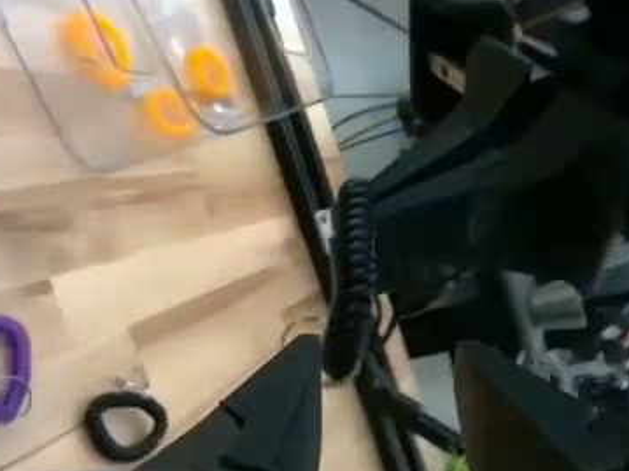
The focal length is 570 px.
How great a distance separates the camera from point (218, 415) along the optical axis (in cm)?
7.2

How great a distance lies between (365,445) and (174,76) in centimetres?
42.2

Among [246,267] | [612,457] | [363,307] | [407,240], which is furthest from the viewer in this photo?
[246,267]

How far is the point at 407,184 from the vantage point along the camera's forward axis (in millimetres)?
166

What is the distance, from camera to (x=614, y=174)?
5.77 inches

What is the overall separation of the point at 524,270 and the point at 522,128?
4.5 centimetres

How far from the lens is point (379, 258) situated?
16.4 centimetres

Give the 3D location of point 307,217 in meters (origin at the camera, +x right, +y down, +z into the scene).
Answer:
(-0.007, -0.019, 0.630)

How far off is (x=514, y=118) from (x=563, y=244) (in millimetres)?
42

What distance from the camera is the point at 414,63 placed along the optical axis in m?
0.241

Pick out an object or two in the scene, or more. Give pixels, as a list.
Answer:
- clear bin [114, 111]

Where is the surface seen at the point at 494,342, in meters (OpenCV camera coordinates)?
(0.291, 0.172, 0.891)

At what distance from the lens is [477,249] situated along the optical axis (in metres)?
0.168

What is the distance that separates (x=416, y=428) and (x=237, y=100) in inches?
15.85

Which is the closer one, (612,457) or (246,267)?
(612,457)

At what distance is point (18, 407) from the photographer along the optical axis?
295 millimetres

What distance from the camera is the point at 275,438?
6.5cm

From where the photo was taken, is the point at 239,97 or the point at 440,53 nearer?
the point at 440,53
